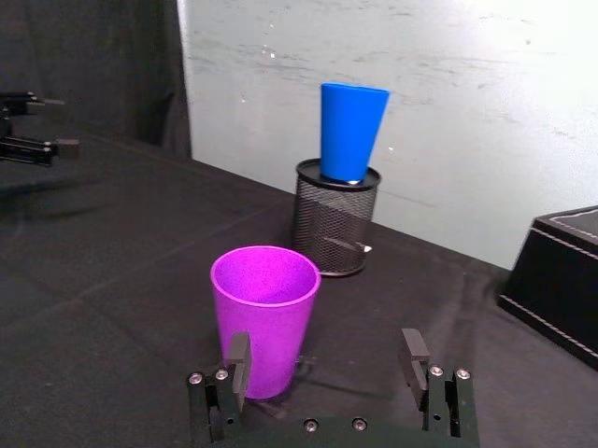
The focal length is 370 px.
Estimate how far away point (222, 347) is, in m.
0.222
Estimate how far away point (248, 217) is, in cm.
47.6
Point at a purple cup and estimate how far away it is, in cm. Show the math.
Location: (264, 285)
Edge pixels: (260, 245), (282, 391)
Size in pixels = √((282 - 260)² + (391 - 245)²) = 148 px
Physical size ≈ 9.6 cm
Depth = focal length × physical size / size in pixels = 370 × 9.6 / 148 = 24.0 cm
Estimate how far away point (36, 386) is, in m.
0.223
